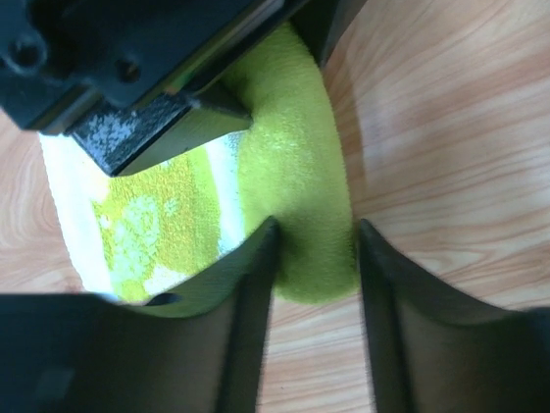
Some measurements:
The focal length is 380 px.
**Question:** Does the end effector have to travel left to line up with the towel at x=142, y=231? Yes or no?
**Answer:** Yes

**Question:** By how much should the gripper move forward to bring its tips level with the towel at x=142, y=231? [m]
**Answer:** 0.013 meters

